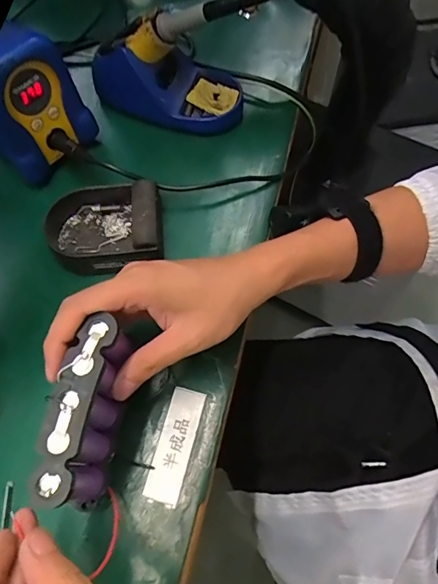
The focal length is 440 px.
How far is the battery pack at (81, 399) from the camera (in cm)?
28.0
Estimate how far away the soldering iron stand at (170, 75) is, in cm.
43.8
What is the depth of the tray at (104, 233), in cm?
38.7
